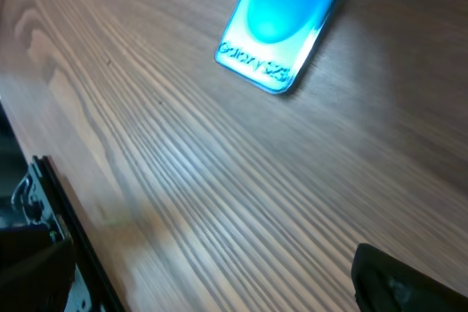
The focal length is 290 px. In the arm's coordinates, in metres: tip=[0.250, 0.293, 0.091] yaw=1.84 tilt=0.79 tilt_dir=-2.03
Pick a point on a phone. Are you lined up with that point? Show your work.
Phone: pixel (277, 21)
Going straight down, the gripper lands at: (315, 218)
Error right in the picture ≈ -0.020 m
Error up in the picture ≈ 0.127 m
Picture right, in the arm's axes = (cos(yaw), sin(yaw)) = (cos(1.84), sin(1.84)) = (-0.266, 0.964)
Picture up, in the arm's axes = (-sin(yaw), cos(yaw)) = (-0.964, -0.266)
Move = error right × picture right + error up × picture up = -0.020 × (-0.266, 0.964) + 0.127 × (-0.964, -0.266) = (-0.117, -0.053) m
Target = tip + move = (0.250, 0.293) + (-0.117, -0.053) = (0.133, 0.240) m
Length of the move = √((-0.117)² + (-0.053)²) = 0.128 m
Lined up (within 0.02 m)? 0.128 ≥ 0.02, so no
